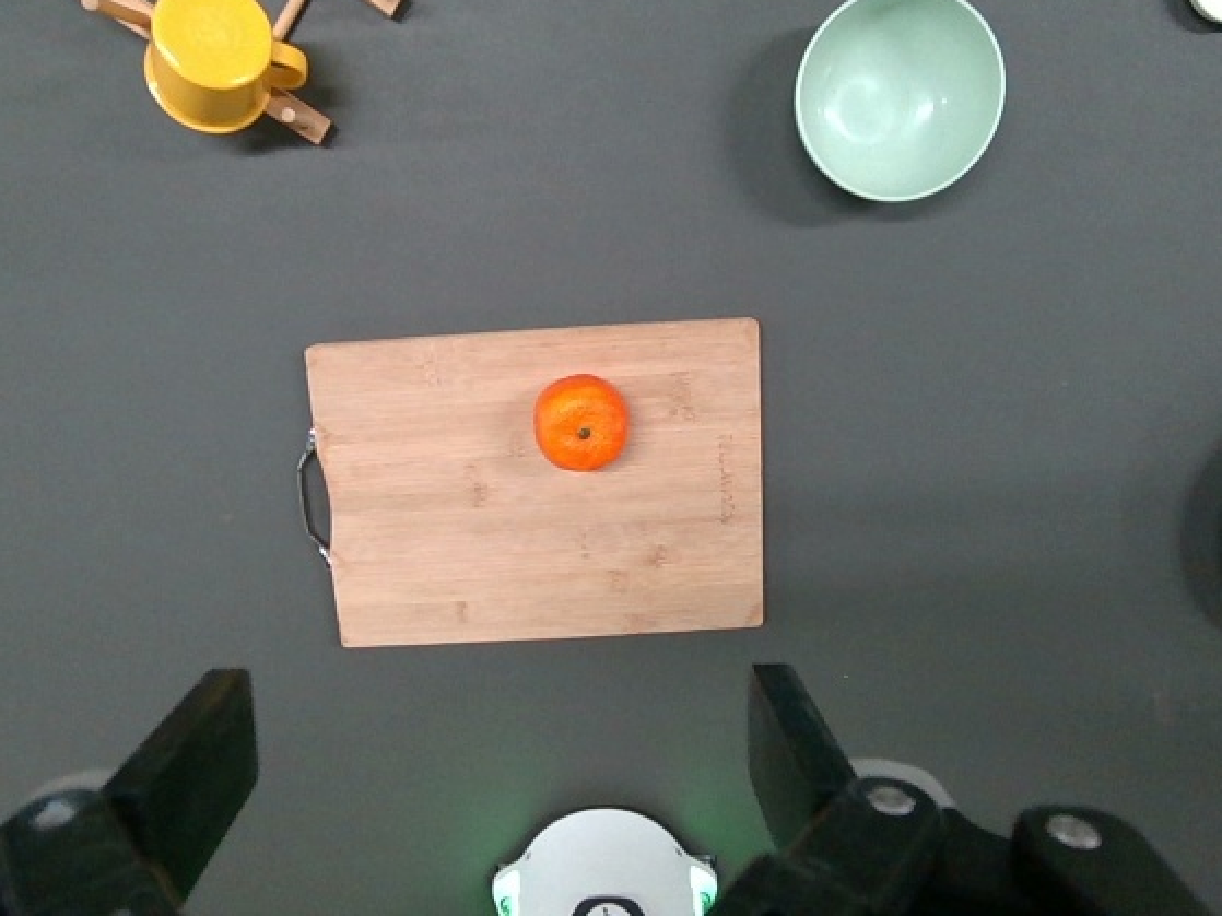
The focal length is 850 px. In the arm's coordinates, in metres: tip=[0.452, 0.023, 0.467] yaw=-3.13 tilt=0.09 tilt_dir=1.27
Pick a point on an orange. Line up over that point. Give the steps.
Orange: pixel (582, 412)
Where the gripper would land: (559, 386)
Offset right in the image ≈ 0.016 m
Offset up in the image ≈ -0.015 m
Image right, in the arm's axes = (cos(yaw), sin(yaw)) = (cos(-3.13), sin(-3.13)) = (-1.000, -0.012)
Image up, in the arm's axes = (-sin(yaw), cos(yaw)) = (0.012, -1.000)
Move = offset right · image right + offset up · image up = 0.016 · (-1.000, -0.012) + (-0.015) · (0.012, -1.000) = (-0.016, 0.015) m
Target = tip + move = (0.452, 0.023) + (-0.016, 0.015) = (0.436, 0.038) m
Distance to move = √((-0.016)² + 0.015²) = 0.022 m
Lined up already (within 0.02 m)? 0.022 ≥ 0.02, so no
